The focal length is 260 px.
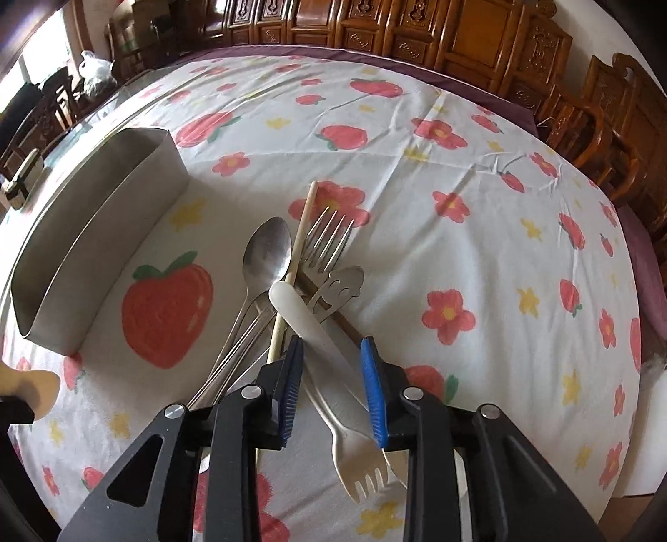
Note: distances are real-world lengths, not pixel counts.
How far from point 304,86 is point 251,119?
11.7cm

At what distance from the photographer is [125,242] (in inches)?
5.95

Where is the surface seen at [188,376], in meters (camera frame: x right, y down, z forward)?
(-0.086, 0.056, 0.128)

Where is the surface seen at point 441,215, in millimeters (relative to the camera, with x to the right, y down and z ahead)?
(86, -52, 185)

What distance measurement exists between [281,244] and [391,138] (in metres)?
0.169

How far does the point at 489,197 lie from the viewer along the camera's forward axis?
199mm

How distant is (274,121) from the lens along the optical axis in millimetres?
241

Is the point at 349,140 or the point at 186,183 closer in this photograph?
the point at 186,183

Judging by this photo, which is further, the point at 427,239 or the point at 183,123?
the point at 183,123

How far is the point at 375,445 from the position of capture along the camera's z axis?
11.5 centimetres

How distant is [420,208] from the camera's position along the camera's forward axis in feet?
0.613

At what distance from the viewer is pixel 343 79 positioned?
1.009 feet

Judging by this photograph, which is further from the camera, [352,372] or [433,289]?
[433,289]

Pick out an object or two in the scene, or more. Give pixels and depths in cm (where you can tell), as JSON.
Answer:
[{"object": "white-handled knife", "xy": [296, 313], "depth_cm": 12.6}, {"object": "smiley-cut metal handle", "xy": [340, 288], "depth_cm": 14.8}, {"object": "metal fork", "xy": [329, 234], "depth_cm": 17.3}, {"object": "wooden chopstick", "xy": [302, 225], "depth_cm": 17.1}, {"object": "metal spoon", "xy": [267, 250], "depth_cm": 15.5}, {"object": "steel tray", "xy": [96, 221]}]

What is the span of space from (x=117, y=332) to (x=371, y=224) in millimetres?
204

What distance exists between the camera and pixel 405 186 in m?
0.197

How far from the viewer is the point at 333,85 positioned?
29.3 cm

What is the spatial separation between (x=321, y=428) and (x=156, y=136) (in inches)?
10.54
